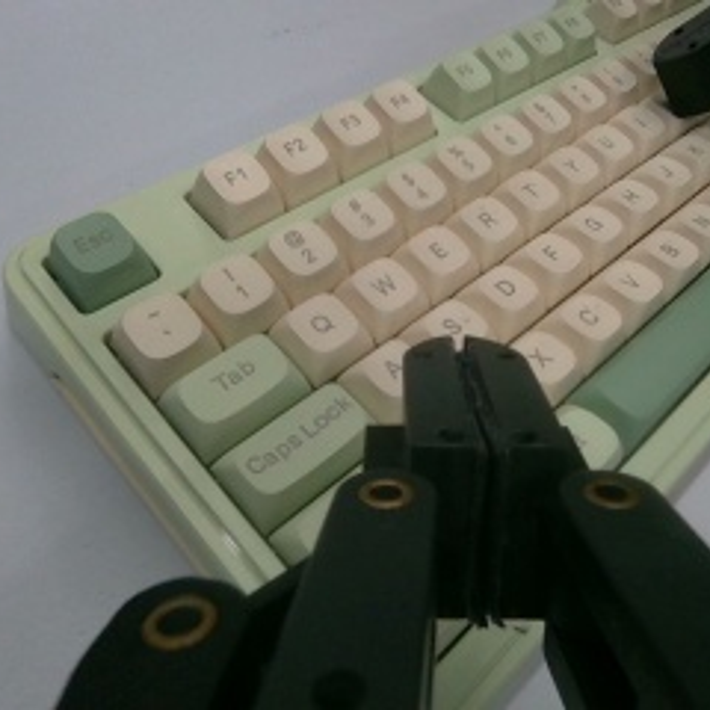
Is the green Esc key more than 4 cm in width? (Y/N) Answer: N
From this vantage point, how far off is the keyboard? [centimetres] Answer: 17.3 cm
